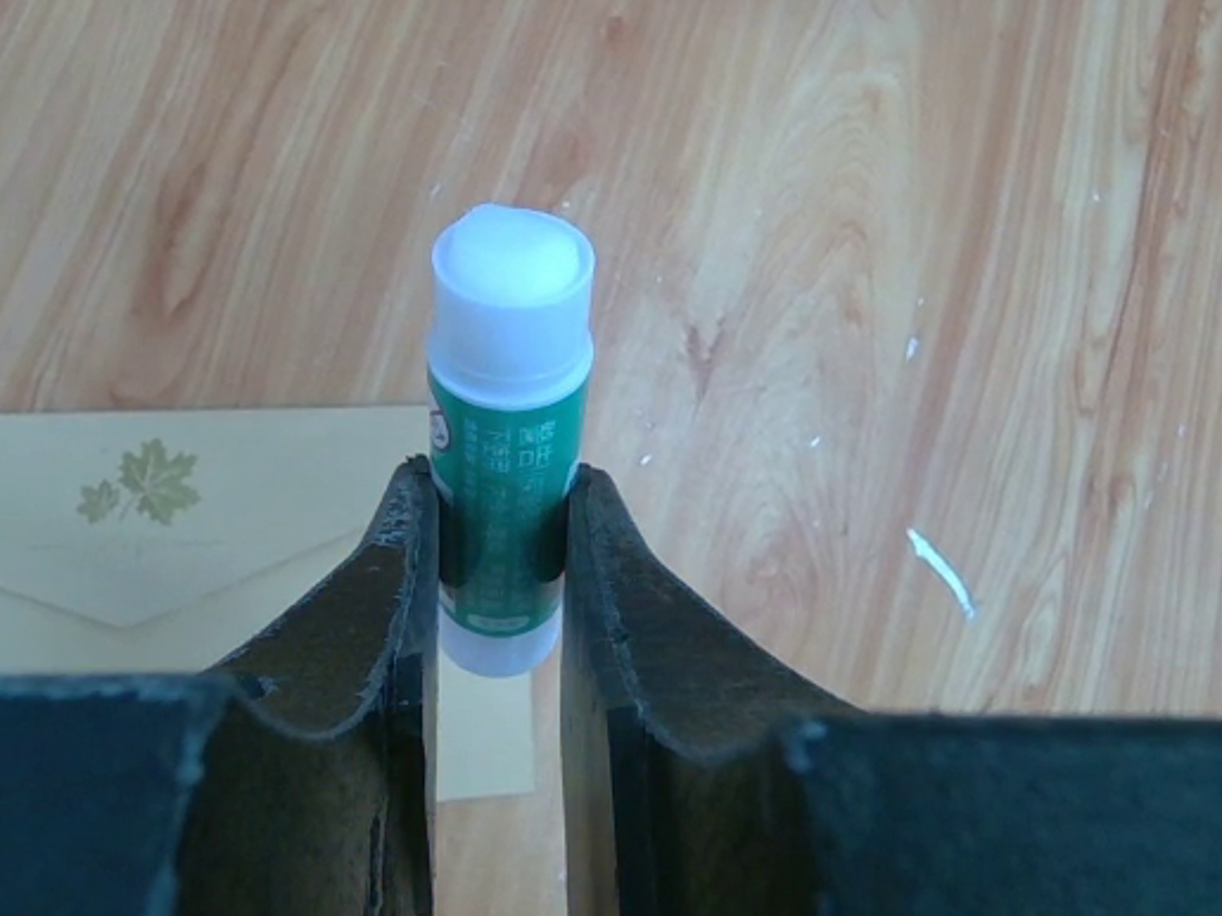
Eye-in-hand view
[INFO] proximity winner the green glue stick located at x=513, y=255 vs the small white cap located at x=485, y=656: The green glue stick.
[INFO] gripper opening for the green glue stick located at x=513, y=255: 1.8 cm.
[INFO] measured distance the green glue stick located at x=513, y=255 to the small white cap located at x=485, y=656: 6.7 cm.
